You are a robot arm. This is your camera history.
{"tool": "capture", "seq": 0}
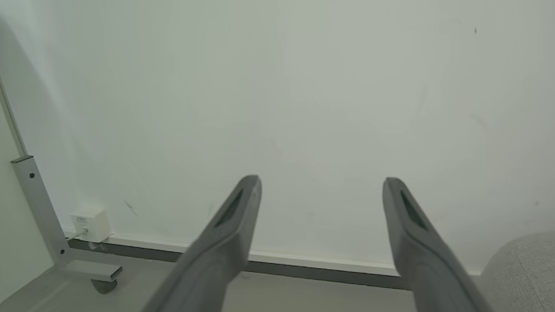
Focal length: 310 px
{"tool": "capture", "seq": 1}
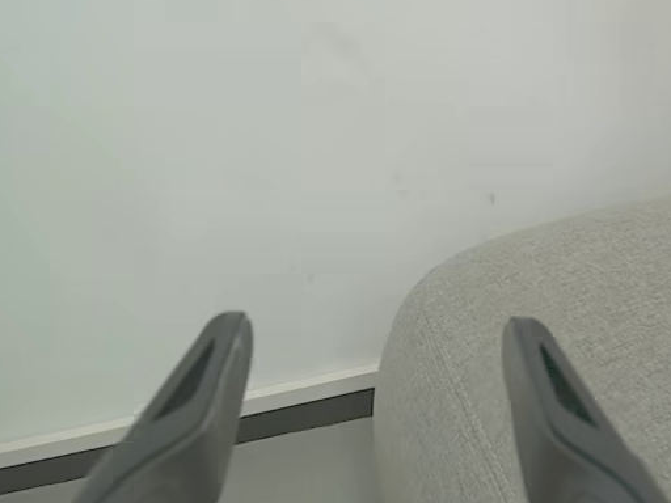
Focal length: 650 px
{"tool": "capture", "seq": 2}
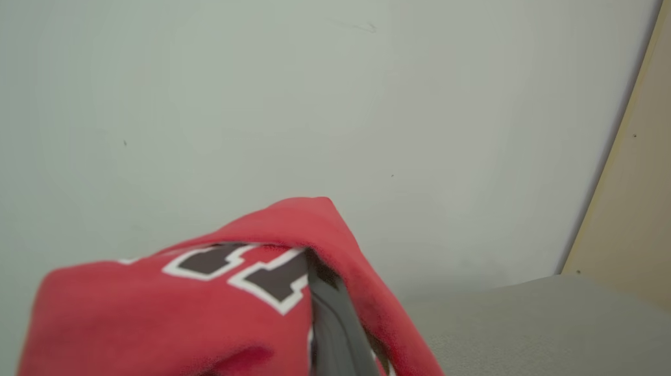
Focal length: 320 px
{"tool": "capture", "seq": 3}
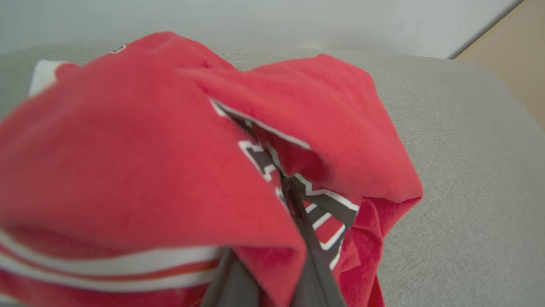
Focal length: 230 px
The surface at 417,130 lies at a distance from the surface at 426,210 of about 9.1 cm.
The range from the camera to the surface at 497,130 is 29.8 cm.
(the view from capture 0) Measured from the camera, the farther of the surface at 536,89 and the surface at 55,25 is the surface at 55,25.
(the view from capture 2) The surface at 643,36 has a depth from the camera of 93.8 cm.
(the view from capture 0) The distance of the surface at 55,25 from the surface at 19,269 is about 59.6 cm.
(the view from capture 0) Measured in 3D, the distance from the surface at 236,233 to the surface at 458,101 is 59.1 cm.
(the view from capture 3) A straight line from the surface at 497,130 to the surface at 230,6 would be 45.9 cm long.
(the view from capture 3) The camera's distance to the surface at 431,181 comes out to 20.5 cm.
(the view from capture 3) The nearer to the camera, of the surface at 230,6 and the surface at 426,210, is the surface at 426,210.
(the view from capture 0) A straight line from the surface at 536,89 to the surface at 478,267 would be 40.6 cm long.
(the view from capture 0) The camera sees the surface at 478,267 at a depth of 63.6 cm.
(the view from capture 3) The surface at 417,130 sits 23.7 cm from the camera.
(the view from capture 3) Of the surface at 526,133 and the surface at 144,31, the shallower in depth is the surface at 526,133.
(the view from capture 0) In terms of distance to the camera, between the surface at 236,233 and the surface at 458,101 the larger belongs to the surface at 458,101.
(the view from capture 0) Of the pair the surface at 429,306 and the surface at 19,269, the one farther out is the surface at 19,269.
